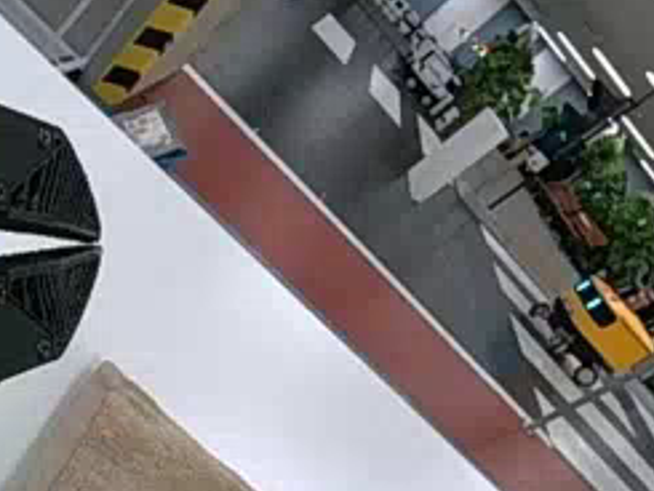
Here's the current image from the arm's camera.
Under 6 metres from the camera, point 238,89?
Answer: Yes.
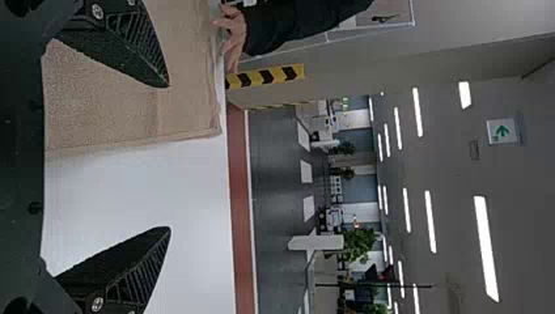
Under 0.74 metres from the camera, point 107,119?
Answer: Yes.
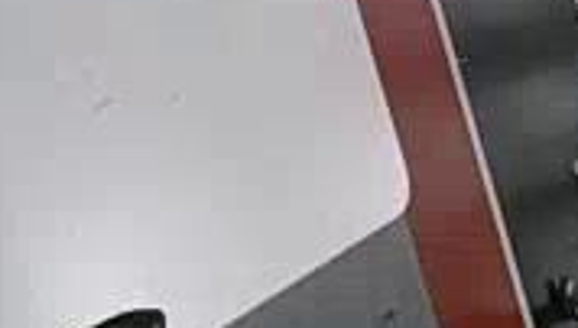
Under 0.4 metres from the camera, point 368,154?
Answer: No.
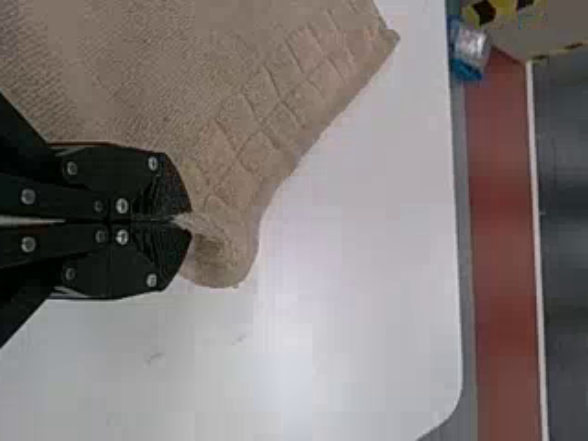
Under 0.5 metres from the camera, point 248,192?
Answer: Yes.
